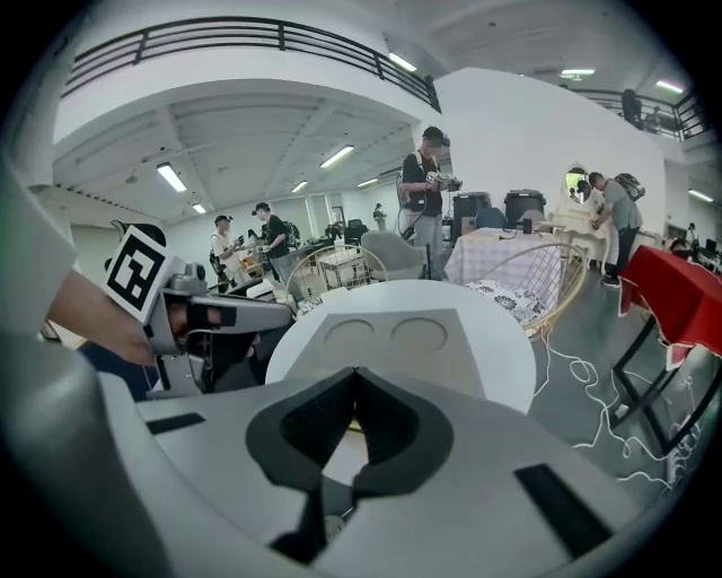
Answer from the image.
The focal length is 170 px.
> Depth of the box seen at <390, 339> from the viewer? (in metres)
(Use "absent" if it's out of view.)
0.24 metres.
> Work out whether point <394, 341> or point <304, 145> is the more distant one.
Point <304, 145>.
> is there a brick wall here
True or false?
False.
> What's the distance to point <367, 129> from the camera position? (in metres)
2.53 metres.
